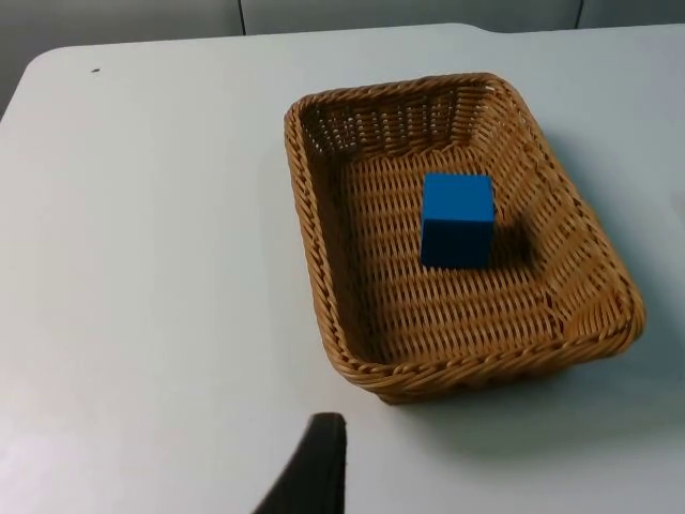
- Could you figure out which of point column 142, row 242 and the blue cube located at column 457, row 221 is farther away?
= point column 142, row 242
- For this image, determine the depth of point column 124, row 208. I need it in inches. Round it.
= 23
- Determine the additional camera distance of point column 417, row 140 over point column 254, row 349. I need it in inches. Round it.
= 5
- Tell me the distance from the camera to point column 644, row 132. I need it in inches. Round it.
= 24
- Which is more close to camera, point column 508, row 63 or point column 230, row 316?
= point column 230, row 316
- dist point column 230, row 316 to the blue cube located at column 457, row 221 in inches? Round it.
= 7
